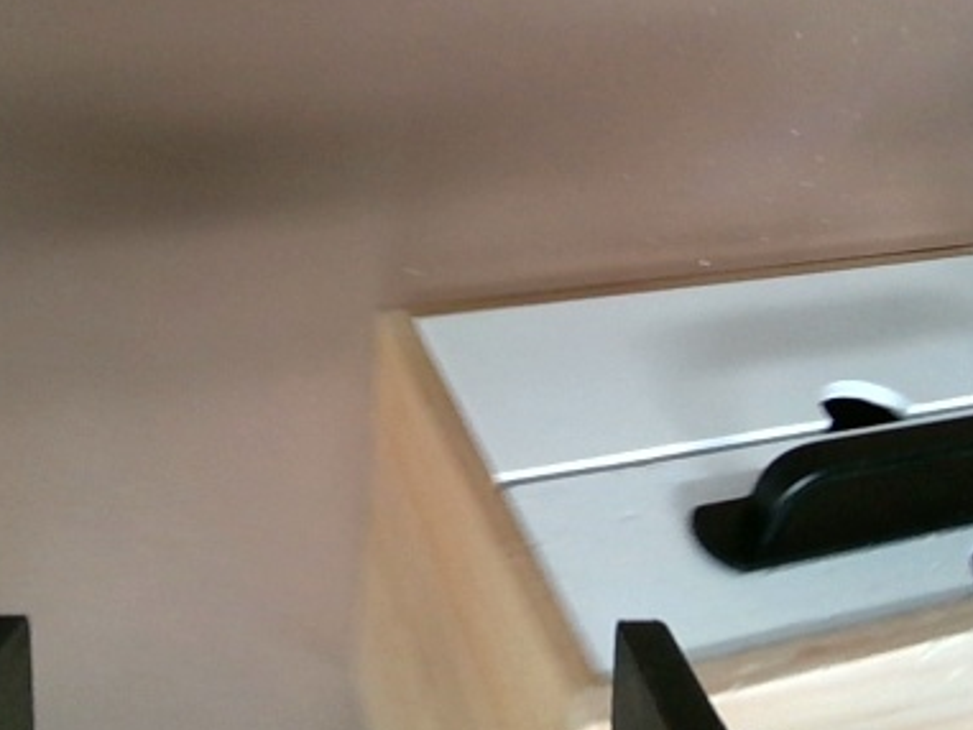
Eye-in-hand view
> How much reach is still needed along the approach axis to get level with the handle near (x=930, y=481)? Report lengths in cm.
To be level with the handle near (x=930, y=481), the gripper must still advance 17.5 centimetres.
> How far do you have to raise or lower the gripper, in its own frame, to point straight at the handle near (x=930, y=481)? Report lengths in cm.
The up/down move of the end effector in its own frame that lines it up with the handle near (x=930, y=481) is 2.8 centimetres down.
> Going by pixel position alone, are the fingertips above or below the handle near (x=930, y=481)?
In the image, the fingertips are below the handle near (x=930, y=481).
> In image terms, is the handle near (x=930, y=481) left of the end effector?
nope
